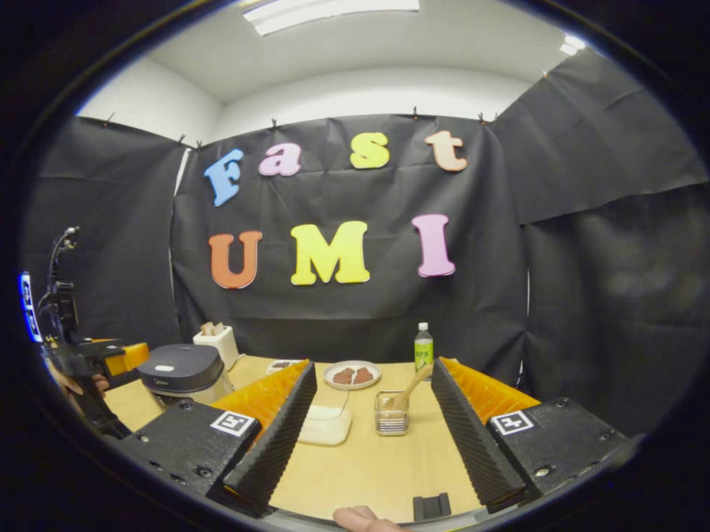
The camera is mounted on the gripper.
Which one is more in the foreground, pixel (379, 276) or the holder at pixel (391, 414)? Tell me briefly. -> The holder at pixel (391, 414) is closer.
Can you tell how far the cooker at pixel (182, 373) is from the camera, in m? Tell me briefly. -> 0.346 m from the camera.
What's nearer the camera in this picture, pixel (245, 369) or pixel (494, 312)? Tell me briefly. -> Pixel (245, 369) is in front.
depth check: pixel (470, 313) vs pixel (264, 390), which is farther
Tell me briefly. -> Pixel (470, 313) sits farther back.
